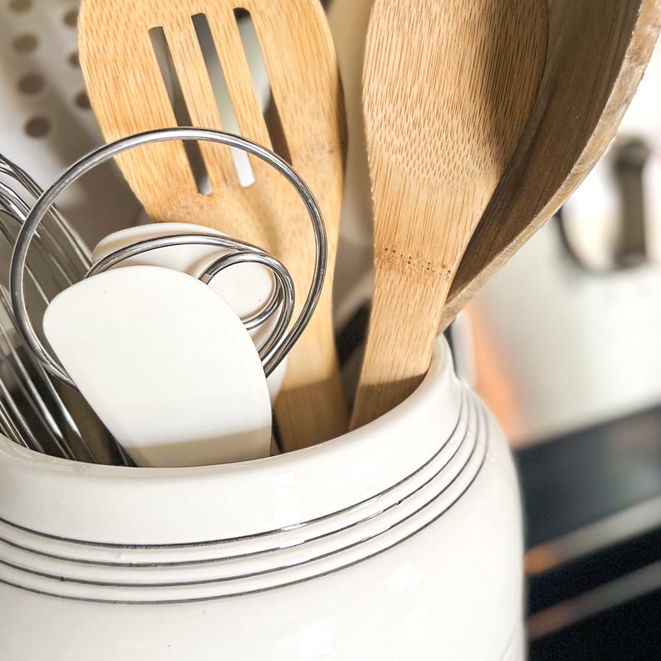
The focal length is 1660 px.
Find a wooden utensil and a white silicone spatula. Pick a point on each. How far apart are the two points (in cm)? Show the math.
Wooden utensil: at (590, 32), depth ≈ 44.4 cm
White silicone spatula: at (162, 367), depth ≈ 41.5 cm
Gap in the image plane ≈ 13.9 cm
Depth gap = 44.4 − 41.5 = 2.9 cm
Total distance = √(gap in the image plane² + depth gap²) = √(13.9² + 2.9²) = 14.2 cm
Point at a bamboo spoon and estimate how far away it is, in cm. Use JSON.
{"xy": [299, 102], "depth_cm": 48.0}
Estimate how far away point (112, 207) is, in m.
0.544
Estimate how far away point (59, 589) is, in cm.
39.7
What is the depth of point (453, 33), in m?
0.468
